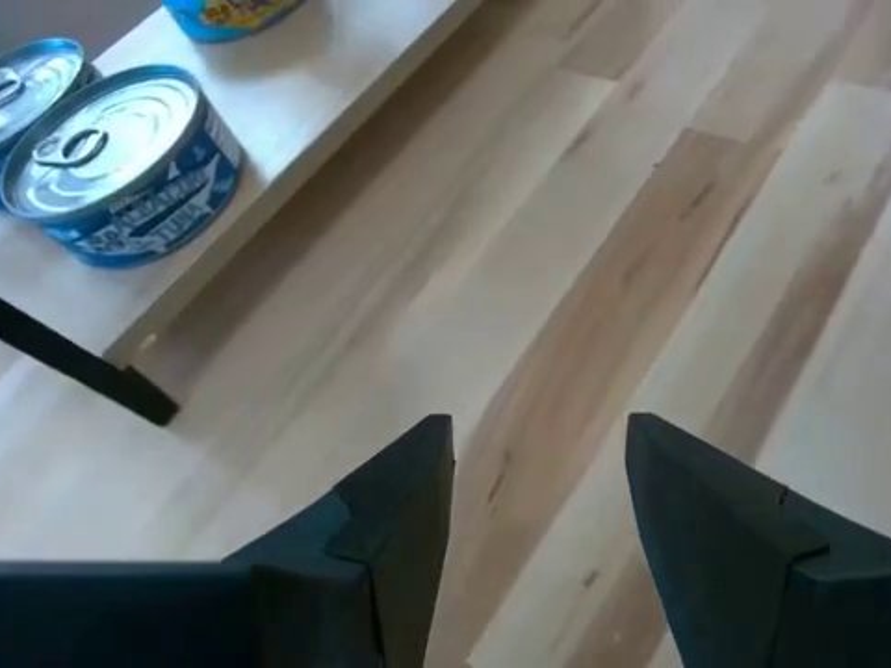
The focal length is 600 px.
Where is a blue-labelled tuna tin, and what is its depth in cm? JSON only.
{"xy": [123, 167], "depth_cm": 22.0}
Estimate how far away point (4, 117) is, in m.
0.264
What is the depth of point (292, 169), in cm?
25.1
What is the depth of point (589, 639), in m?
0.172
